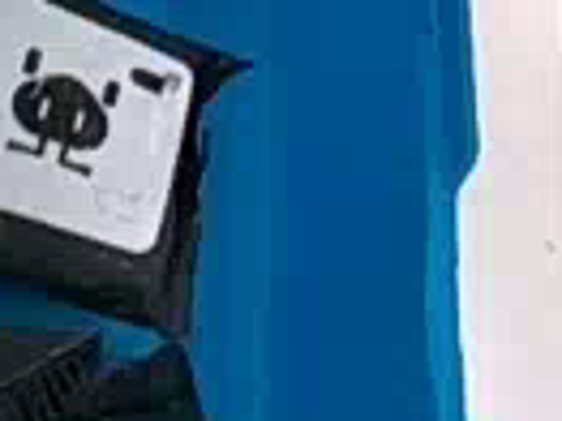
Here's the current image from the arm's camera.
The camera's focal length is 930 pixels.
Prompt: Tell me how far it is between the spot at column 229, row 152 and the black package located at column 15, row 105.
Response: ~3.6 in.

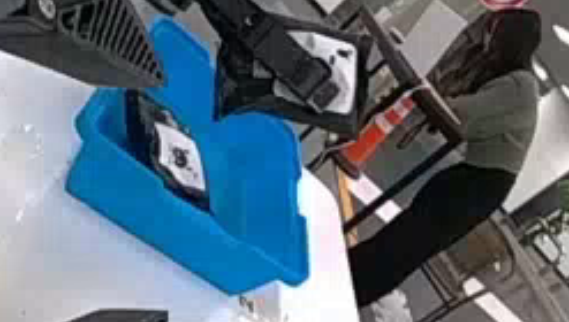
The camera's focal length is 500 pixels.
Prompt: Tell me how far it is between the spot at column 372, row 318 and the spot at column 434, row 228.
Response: ~30.5 in.

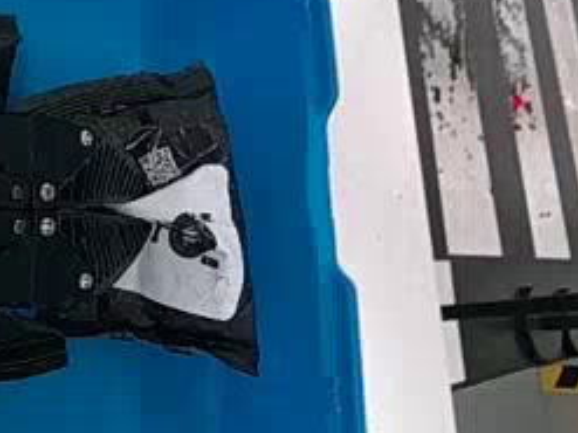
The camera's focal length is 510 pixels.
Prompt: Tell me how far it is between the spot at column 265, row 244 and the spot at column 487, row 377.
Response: ~69.9 in.

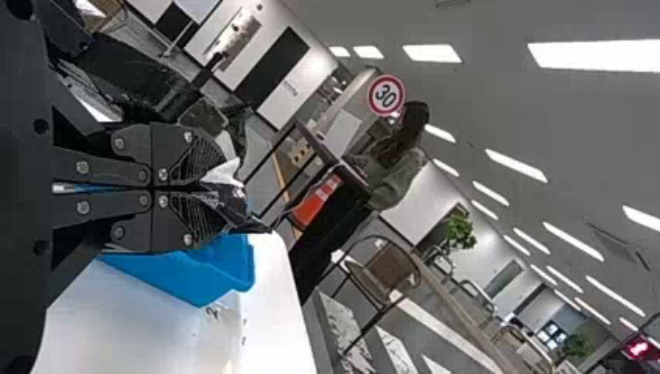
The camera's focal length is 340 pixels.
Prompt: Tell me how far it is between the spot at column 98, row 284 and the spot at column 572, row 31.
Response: ~128.0 in.

